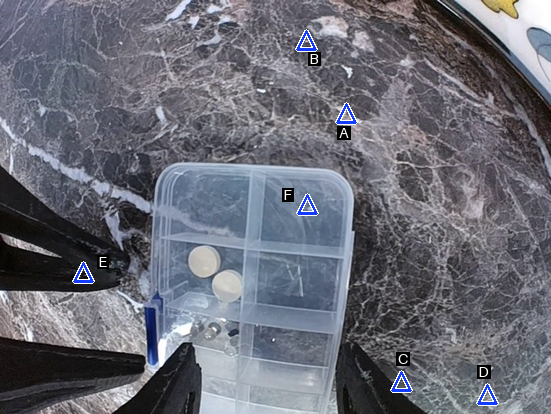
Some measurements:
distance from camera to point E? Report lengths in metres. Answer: Somewhere near 0.099 metres.
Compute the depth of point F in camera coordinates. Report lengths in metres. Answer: About 0.106 metres.
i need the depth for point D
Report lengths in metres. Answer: 0.092 metres, roughly.
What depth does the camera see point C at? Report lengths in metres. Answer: Depth: 0.101 metres.
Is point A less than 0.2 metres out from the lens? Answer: Yes.
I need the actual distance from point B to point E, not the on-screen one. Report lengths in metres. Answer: About 0.130 metres.
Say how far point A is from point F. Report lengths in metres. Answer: Just about 0.038 metres.
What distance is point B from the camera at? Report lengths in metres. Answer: That's 0.108 metres.
